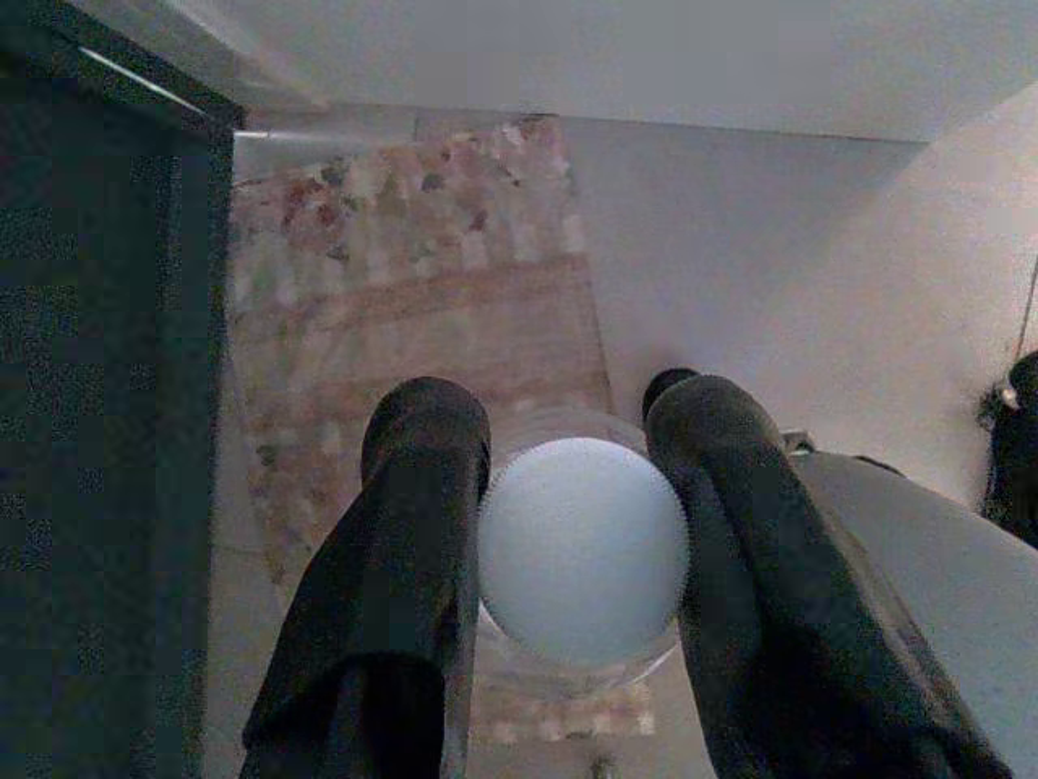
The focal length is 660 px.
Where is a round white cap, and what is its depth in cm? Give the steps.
Pixel: (581, 544)
Opposite edges: (583, 437), (583, 666)
Size in pixels = 666 - 437 = 229 px
Physical size ≈ 2.8 cm
Depth = focal length * physical size / size in pixels = 660 * 2.8 / 229 = 8.1 cm
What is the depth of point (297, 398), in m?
0.678
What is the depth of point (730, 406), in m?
0.092
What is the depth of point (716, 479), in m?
0.078
